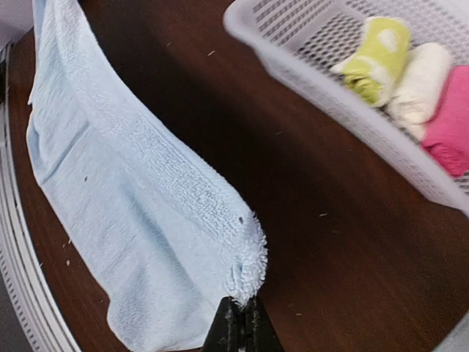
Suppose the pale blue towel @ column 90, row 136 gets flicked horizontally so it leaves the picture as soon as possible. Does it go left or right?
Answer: Left.
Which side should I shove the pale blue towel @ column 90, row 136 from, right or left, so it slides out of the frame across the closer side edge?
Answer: Right.
